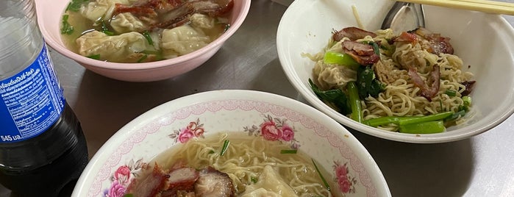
Not the pixel distance, the real one: how far is the green onion garnish seen at 321,176 from the wonton dumpling seen at 111,45, in m? -> Roughly 0.203 m.
Now find how far the spot at 215,124 is from the spot at 132,38. (Unit: m) -> Roughly 0.126 m.
From this vantage point, how far off is the wonton dumpling seen at 111,45, in m? -> Roughly 0.586 m.
Verify: the spot at 509,54 has smaller depth from the camera than the green onion garnish seen at 321,176. Reply YES or NO. -> NO.
